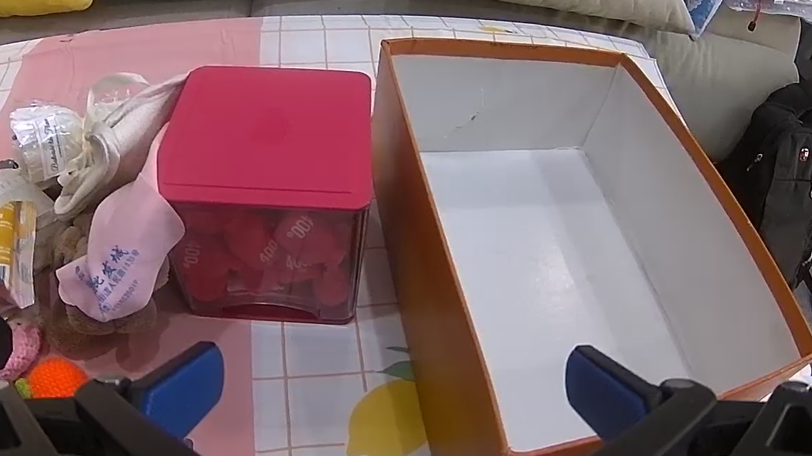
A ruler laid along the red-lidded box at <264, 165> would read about 162 millimeters.
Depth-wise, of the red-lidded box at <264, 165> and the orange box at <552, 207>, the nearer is the red-lidded box.
